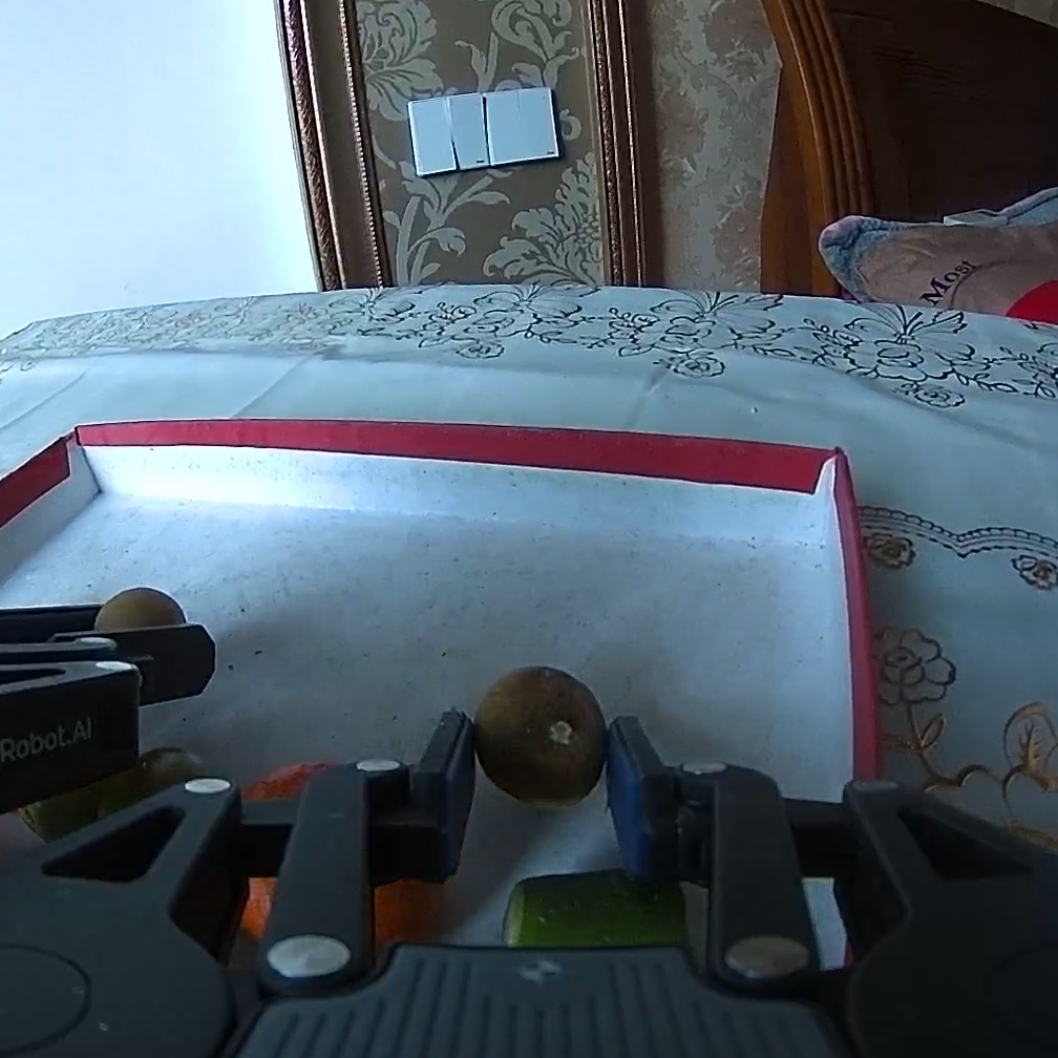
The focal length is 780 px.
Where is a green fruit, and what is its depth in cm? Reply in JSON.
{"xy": [541, 732], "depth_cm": 13.5}
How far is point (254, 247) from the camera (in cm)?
83.2
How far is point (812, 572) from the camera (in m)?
0.23
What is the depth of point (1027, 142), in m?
1.08
